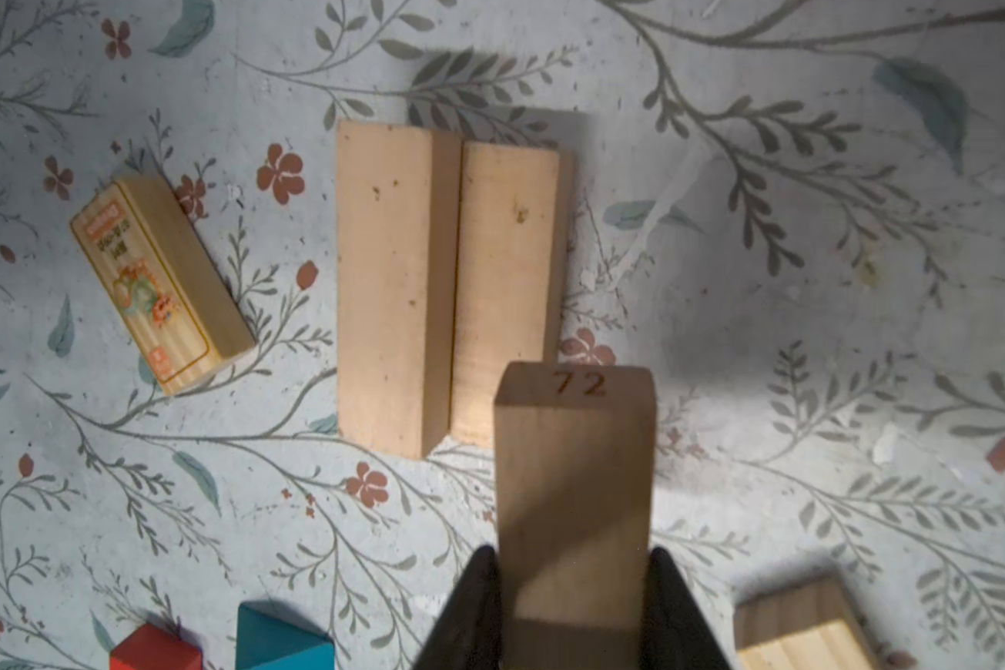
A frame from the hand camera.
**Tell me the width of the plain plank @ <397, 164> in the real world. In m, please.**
0.027 meters

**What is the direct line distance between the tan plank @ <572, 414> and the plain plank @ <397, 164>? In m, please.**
0.068 meters

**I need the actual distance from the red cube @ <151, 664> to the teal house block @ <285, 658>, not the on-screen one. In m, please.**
0.067 meters

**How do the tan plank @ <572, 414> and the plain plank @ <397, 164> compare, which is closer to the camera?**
the tan plank

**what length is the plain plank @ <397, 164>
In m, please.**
0.073 meters

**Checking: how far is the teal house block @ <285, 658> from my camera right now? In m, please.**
0.179 meters

